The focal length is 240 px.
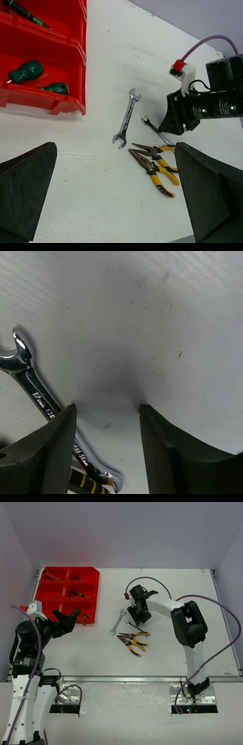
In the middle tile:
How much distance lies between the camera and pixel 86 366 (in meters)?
0.132

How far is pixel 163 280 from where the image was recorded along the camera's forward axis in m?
0.110

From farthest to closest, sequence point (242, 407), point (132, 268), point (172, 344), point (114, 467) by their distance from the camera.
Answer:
point (114, 467), point (242, 407), point (172, 344), point (132, 268)

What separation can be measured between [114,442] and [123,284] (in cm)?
10.4

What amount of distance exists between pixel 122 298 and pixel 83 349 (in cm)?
3.3

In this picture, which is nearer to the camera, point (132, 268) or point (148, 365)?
point (132, 268)

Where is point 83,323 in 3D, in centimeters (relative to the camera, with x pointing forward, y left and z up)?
(11.9, 1.9, 2.4)

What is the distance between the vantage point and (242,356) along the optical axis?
0.441ft

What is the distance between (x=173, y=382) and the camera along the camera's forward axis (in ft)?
0.463

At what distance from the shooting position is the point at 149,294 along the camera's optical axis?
113 mm

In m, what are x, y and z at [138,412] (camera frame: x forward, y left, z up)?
(0.152, -0.010, -0.025)

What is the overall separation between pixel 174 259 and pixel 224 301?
0.032m

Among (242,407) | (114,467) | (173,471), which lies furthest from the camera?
(114,467)

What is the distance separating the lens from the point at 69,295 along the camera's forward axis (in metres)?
0.111

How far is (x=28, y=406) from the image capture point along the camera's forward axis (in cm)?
14.5

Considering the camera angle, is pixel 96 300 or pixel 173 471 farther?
pixel 96 300

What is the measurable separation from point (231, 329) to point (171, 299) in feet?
0.118

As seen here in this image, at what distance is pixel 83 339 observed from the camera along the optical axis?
0.123 m

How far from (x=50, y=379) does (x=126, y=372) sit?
0.140ft

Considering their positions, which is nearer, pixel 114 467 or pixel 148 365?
pixel 148 365

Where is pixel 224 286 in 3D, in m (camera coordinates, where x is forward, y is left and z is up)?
(0.113, -0.047, 0.039)

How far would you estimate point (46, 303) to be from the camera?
4.42 inches

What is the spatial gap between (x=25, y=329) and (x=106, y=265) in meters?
0.050
